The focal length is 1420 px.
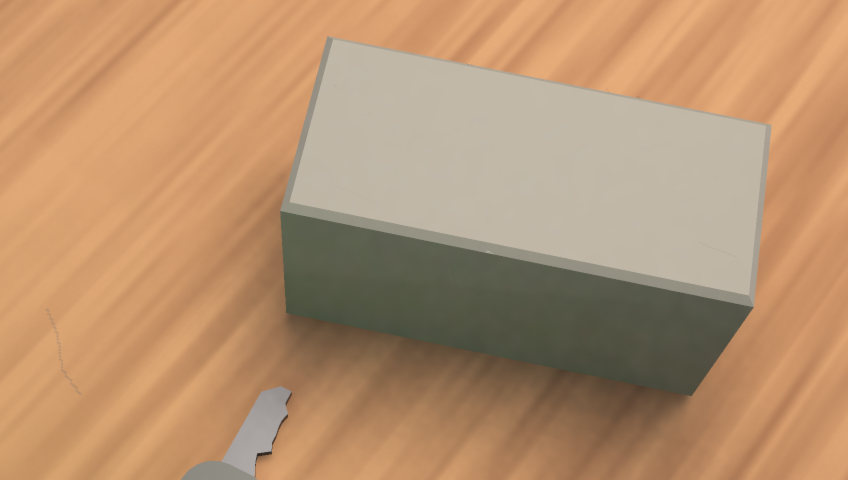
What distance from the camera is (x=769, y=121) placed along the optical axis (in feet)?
1.13

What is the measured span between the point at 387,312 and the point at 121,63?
9.4 cm

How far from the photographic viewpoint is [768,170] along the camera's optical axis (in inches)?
13.27

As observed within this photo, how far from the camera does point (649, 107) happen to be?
281 millimetres

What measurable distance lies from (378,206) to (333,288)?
0.03m

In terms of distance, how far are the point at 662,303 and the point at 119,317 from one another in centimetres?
11.9

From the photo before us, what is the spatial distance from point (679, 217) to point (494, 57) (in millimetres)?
91

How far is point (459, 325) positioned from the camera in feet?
0.98

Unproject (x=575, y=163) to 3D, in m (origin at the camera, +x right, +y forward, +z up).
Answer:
(0.029, 0.274, 0.015)

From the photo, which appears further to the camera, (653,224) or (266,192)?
(266,192)

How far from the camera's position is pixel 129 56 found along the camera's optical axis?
339 mm

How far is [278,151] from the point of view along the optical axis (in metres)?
0.33

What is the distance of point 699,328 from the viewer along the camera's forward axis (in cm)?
27.8

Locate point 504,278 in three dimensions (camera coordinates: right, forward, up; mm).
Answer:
(16, 274, -7)

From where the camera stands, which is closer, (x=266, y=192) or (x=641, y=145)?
(x=641, y=145)

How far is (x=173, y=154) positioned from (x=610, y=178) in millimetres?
110

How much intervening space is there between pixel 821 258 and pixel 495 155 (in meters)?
0.10

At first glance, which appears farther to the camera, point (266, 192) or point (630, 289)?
point (266, 192)

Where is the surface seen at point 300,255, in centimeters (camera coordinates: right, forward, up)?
(-2.5, 28.3, -0.3)

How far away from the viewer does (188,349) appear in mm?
308

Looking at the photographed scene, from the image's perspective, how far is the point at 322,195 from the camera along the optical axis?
26.7 centimetres
